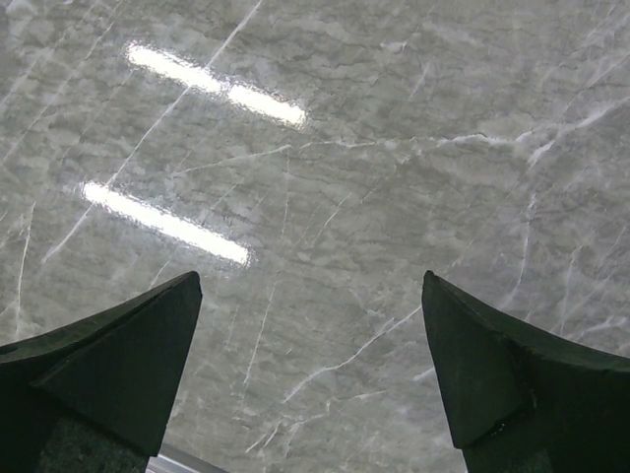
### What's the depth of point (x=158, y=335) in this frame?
Somewhere near 11.3 centimetres.

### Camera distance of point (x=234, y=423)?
The camera is 31.2 centimetres from point (x=234, y=423).

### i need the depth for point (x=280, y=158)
Maybe 28.2 centimetres.

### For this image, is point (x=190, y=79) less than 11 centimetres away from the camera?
no

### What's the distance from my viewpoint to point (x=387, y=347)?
Around 29.0 centimetres.

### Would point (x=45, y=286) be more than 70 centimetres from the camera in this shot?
no

